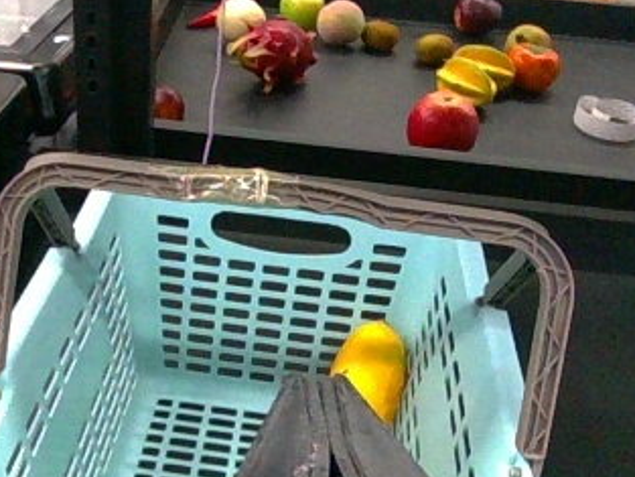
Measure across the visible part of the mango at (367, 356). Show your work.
True size ≈ 5.9 cm
Edges: (347, 339), (405, 390)
Size in pixels = √((405 − 347)² + (390 − 339)²) = 77 px
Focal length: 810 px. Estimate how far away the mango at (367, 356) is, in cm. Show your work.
Distance = focal length × true size ÷ size in pixels = 810 × 5.9 ÷ 77 = 62.1 cm
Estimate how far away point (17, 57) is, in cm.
92.2
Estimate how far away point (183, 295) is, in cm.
66.9
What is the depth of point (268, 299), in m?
0.66
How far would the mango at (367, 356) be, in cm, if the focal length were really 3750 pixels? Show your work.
Distance = focal length × true size ÷ size in pixels = 3750 × 5.9 ÷ 77 = 287.3 cm
